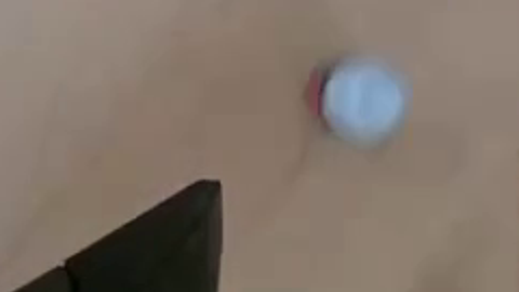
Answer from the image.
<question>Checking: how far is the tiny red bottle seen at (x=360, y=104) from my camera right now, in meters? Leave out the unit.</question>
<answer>0.16</answer>
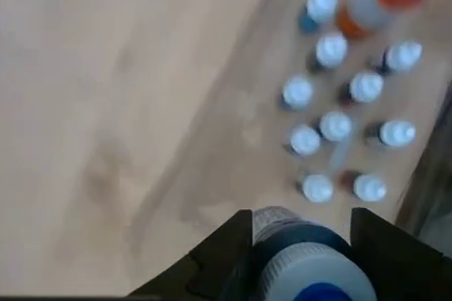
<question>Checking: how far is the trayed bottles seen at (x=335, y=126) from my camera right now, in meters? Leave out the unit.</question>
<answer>0.26</answer>
